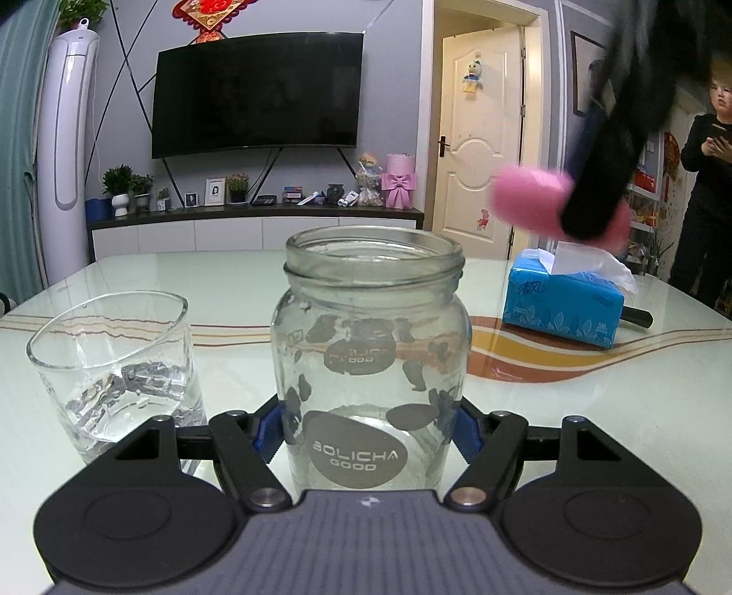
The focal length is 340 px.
measured depth of point (342,62)	159.0 centimetres
range to point (608,259)	26.6 centimetres
the blue tissue box at pixel (563,298) depth	27.9 centimetres
point (326,144) distance to camera	180.3 centimetres
point (342,532) vs point (208,136) nearer camera	point (342,532)
